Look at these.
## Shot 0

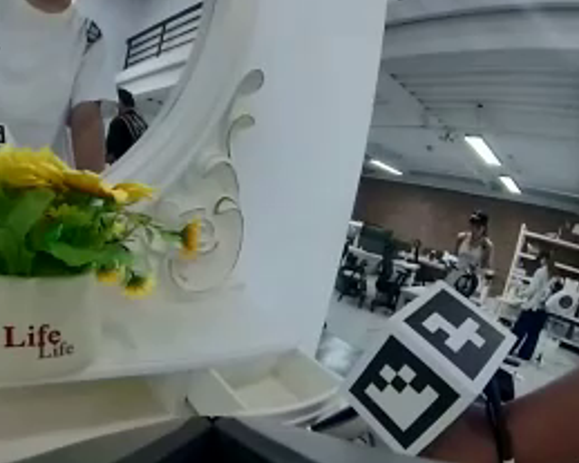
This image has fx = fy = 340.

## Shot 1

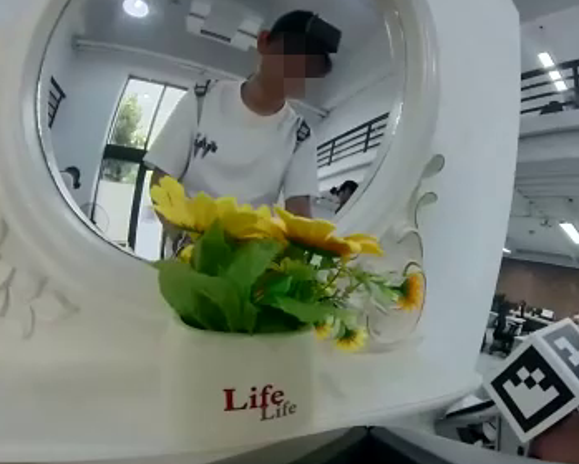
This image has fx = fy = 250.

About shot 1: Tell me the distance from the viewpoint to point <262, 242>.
Roughly 0.160 m
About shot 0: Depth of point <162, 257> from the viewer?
Roughly 0.382 m
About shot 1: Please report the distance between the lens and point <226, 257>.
Roughly 0.157 m
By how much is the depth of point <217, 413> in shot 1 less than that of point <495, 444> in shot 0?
0.049 m
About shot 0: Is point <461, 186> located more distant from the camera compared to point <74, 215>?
Yep
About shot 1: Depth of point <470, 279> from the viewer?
Roughly 0.436 m
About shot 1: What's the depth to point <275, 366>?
Roughly 0.148 m
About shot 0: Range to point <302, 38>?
Roughly 0.520 m
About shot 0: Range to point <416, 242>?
Roughly 5.418 m
